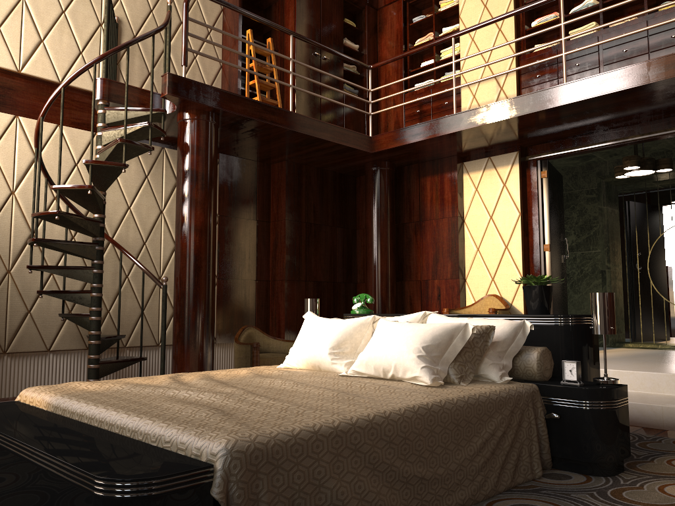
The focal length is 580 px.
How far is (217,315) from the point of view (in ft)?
18.1

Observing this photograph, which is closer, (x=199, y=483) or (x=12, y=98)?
(x=199, y=483)

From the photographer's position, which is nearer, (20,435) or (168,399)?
(20,435)

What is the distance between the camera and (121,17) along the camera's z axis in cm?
504

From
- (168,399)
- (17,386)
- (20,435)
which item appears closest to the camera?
(20,435)

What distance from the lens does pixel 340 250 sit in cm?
642

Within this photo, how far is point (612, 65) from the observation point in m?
4.91

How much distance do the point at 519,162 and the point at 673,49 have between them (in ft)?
4.81

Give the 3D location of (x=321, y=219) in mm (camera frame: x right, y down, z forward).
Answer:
(-173, -363, 6245)

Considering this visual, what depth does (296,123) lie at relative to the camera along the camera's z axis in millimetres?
5000

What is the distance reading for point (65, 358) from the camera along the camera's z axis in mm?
4534

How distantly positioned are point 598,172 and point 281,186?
349 centimetres

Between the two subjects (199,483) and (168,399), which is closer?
(199,483)

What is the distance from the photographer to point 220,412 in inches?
67.9

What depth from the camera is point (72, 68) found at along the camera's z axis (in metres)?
4.71

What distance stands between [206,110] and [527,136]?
275 cm

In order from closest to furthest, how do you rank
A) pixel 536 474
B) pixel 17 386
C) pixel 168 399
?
1. pixel 168 399
2. pixel 536 474
3. pixel 17 386

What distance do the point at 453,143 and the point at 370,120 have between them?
0.90 m

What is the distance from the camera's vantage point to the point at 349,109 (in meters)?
6.41

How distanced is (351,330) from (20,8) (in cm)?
373

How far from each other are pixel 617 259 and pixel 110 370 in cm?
538

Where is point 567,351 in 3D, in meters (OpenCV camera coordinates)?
(1.08, 0.46, 2.74)

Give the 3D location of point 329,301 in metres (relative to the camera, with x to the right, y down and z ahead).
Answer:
(-0.09, 0.52, 6.25)
